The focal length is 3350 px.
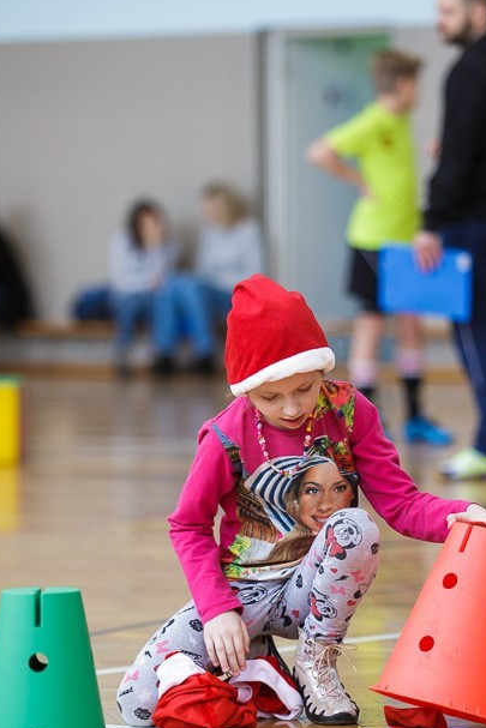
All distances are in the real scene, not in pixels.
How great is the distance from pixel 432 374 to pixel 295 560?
1715 cm

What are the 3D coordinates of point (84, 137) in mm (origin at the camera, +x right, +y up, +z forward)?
(-1126, 1613, 23881)

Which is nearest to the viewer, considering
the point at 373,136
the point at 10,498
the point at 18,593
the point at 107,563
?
the point at 18,593

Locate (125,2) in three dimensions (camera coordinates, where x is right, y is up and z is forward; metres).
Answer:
(-0.82, 2.52, 23.45)

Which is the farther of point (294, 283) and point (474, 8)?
point (294, 283)

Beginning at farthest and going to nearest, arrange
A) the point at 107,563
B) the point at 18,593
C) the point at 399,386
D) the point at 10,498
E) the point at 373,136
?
the point at 399,386 > the point at 373,136 > the point at 10,498 > the point at 107,563 > the point at 18,593

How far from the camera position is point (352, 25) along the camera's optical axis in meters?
22.7

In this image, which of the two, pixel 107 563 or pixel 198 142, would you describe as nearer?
pixel 107 563

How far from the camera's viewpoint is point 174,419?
16232mm

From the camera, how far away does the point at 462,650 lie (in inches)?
196

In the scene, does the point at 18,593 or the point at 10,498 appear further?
the point at 10,498

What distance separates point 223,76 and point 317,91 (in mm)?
819

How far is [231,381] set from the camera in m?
5.19

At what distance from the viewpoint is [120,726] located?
5109 mm

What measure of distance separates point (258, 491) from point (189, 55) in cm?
1825

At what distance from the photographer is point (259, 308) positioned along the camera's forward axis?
16.4ft

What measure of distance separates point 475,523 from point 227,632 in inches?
17.9

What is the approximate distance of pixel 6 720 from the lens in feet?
14.0

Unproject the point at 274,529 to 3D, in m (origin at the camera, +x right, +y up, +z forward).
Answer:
(0.05, -0.26, 5.27)

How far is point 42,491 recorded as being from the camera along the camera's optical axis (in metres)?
11.1

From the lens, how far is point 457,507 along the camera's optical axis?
17.3 feet

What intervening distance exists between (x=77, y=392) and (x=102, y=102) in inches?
159

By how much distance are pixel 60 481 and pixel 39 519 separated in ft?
6.09
